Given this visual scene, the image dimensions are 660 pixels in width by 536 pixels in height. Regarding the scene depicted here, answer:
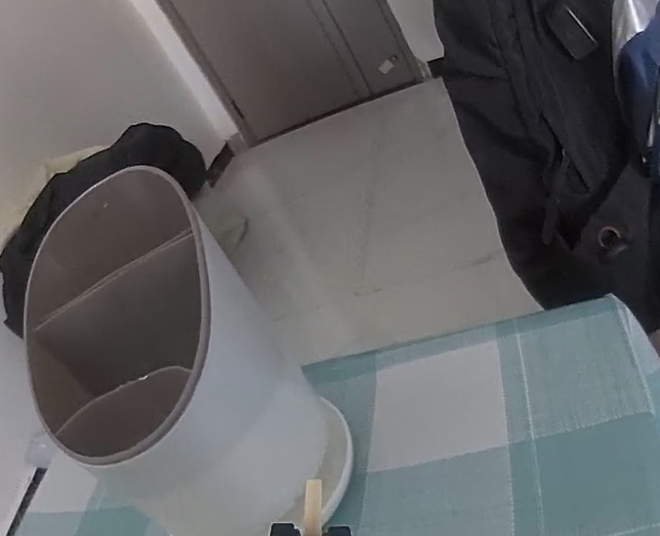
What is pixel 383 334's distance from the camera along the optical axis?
3.434 feet

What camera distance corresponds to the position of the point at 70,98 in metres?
1.64

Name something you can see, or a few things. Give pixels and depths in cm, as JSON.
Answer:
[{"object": "holder", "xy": [152, 350], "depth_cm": 25.4}, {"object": "small table", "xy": [570, 495], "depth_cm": 20.8}]

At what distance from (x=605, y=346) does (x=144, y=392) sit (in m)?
0.23

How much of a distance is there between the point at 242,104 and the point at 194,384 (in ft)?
8.08

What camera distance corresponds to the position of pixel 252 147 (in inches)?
101.14

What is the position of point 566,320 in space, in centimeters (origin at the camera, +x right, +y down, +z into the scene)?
(13.2, 2.4, 29.2)

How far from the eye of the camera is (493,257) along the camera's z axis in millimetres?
1094

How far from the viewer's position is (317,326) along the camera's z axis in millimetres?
1159

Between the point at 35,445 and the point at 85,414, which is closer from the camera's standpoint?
the point at 85,414

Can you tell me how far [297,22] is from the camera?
223.8 centimetres

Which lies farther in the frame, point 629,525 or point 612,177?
point 612,177

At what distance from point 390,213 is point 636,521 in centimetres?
126.7

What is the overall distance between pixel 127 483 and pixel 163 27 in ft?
7.99

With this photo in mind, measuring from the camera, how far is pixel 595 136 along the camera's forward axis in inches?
12.22

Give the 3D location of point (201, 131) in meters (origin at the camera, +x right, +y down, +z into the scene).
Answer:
(-0.551, -0.619, 2.384)

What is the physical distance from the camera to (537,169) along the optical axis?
349mm

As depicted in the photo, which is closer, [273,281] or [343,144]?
[273,281]
